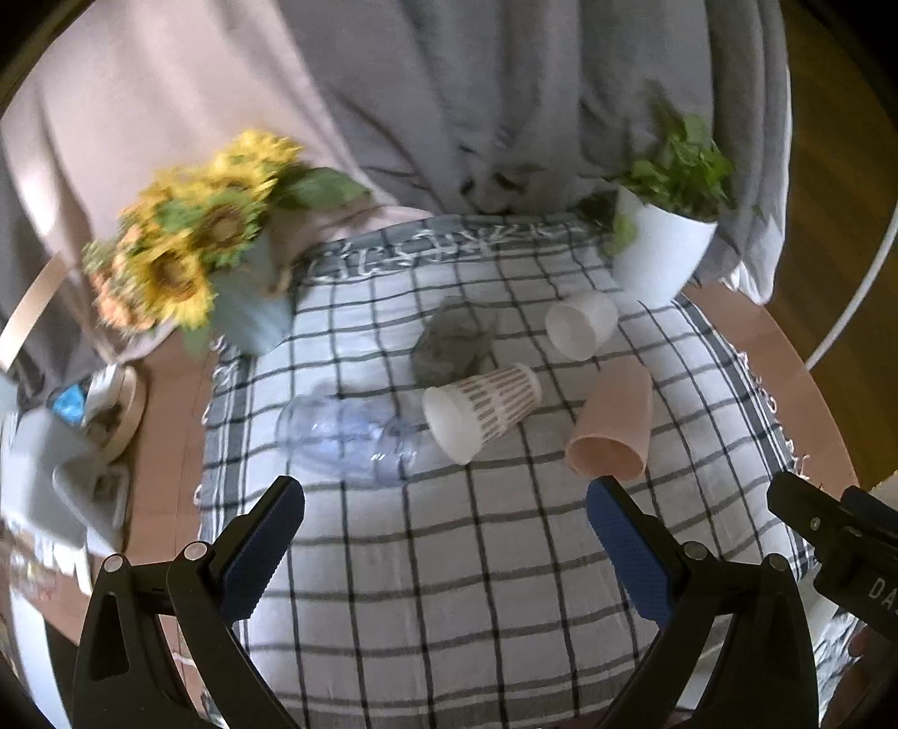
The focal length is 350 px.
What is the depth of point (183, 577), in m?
0.052
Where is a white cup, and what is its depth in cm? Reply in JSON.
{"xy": [581, 322], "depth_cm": 34.2}
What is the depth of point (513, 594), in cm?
24.9
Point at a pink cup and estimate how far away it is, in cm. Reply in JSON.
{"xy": [618, 386], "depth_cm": 28.8}
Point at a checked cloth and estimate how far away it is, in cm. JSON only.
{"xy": [463, 596], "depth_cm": 25.3}
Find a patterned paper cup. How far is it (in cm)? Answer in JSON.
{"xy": [472, 411], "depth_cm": 27.8}
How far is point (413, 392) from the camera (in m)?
0.376
